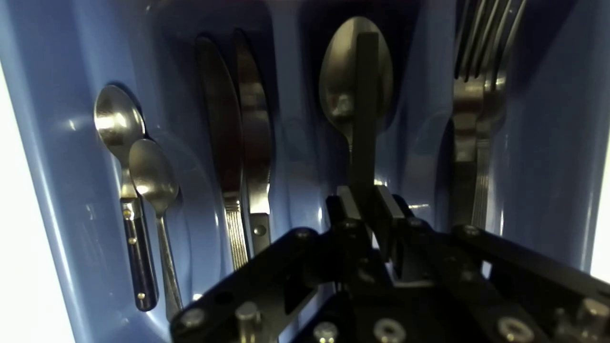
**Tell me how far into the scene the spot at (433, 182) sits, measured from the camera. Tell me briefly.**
The distance from the camera to the spot at (433, 182) is 18.5 centimetres.

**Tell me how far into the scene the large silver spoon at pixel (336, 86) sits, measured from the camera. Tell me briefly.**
The distance from the camera to the large silver spoon at pixel (336, 86) is 17.0 centimetres.

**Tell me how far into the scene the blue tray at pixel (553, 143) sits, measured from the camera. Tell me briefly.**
The distance from the camera to the blue tray at pixel (553, 143) is 16.8 centimetres.

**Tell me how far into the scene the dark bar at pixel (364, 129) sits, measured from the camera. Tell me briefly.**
The distance from the camera to the dark bar at pixel (364, 129) is 16.2 centimetres.

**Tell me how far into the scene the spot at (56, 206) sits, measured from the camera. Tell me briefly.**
The distance from the camera to the spot at (56, 206) is 18.3 centimetres.

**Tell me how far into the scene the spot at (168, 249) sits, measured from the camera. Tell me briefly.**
The distance from the camera to the spot at (168, 249) is 21.7 centimetres.

